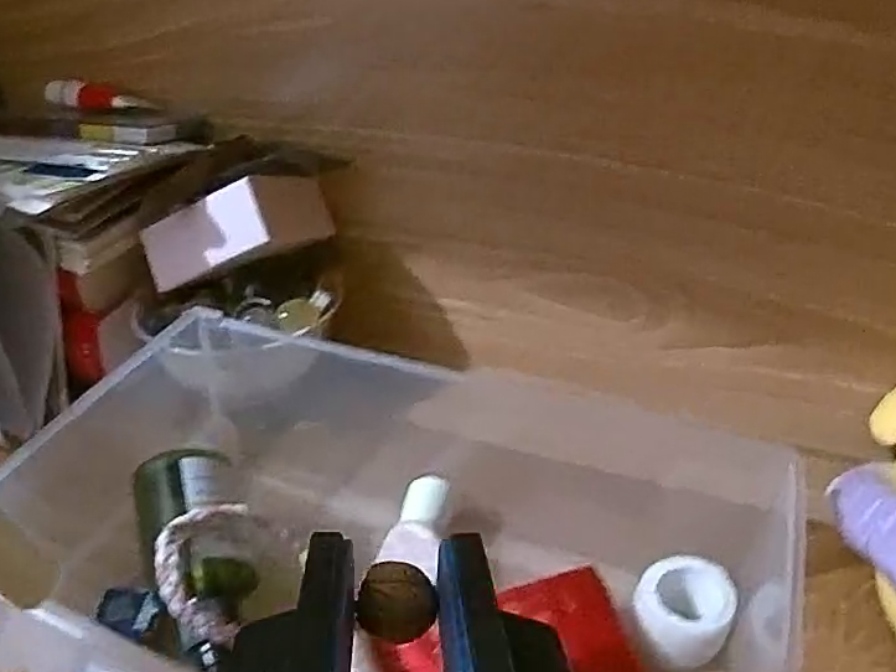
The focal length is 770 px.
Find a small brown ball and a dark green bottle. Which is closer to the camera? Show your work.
Small brown ball: at (397, 599), depth: about 11.8 cm
Dark green bottle: at (180, 497), depth: about 26.6 cm
Comparison: 11.8 < 26.6
Answer: small brown ball
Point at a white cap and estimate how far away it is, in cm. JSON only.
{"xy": [424, 496], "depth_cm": 30.8}
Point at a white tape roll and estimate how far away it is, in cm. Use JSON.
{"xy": [688, 603], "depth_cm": 25.8}
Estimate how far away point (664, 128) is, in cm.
31.2
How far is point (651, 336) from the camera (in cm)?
36.5
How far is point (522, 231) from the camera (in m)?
0.37
